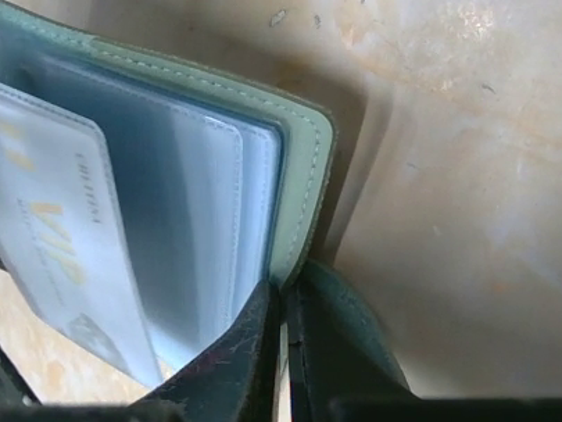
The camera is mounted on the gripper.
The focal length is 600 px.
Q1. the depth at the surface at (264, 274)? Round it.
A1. The range from the camera to the surface at (264, 274) is 0.15 metres.

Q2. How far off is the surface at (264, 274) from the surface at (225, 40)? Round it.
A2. Going straight from the surface at (225, 40) to the surface at (264, 274) covers 0.06 metres.

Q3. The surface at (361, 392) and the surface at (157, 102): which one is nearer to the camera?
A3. Between the surface at (361, 392) and the surface at (157, 102), the one that comes first in depth is the surface at (361, 392).

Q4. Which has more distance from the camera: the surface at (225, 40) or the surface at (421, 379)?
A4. Looking at the surface at (421, 379) and the surface at (225, 40), the one further back is the surface at (225, 40).

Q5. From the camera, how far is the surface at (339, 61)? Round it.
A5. The surface at (339, 61) appears at a camera distance of 0.13 metres.

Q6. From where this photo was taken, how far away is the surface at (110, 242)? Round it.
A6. The surface at (110, 242) lies at roughly 0.14 metres from the camera.

